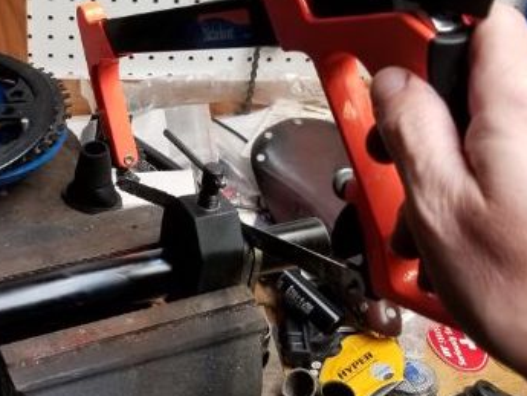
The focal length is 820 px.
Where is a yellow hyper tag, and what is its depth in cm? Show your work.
Position in the image: (367, 366)
Opposite edges: (321, 370), (404, 363)
Apparent size = √((404 - 321)² + (370 - 363)²) = 83 px
Actual size ≈ 5.9 cm
Distance from the camera = focal length × actual size / apparent size = 820 × 5.9 / 83 = 58.3 cm
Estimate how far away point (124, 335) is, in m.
0.400
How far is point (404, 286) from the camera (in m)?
0.361
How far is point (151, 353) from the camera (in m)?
0.393
